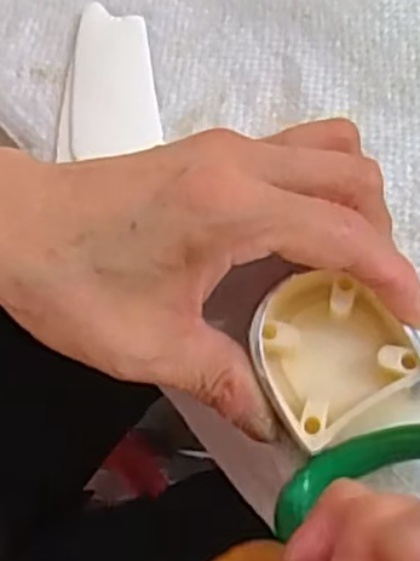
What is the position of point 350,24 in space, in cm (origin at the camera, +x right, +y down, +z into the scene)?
(5.9, -10.8, 28.6)

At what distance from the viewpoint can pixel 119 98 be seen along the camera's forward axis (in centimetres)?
29.8

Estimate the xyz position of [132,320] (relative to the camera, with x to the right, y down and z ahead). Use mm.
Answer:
(-20, 10, 204)

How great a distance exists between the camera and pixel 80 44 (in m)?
0.311

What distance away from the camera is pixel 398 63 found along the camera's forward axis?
0.274 meters

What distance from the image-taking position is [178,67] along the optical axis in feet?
0.981

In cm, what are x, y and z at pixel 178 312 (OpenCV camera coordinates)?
(-0.8, 0.8, 21.1)

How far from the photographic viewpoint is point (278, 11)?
29.8 cm

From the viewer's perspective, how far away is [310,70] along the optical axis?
28.5cm

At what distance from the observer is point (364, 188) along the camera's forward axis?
20.6 cm

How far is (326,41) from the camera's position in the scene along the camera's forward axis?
287mm

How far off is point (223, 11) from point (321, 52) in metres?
0.050

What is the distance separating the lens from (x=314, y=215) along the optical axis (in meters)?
0.197

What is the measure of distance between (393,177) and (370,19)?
0.253 ft
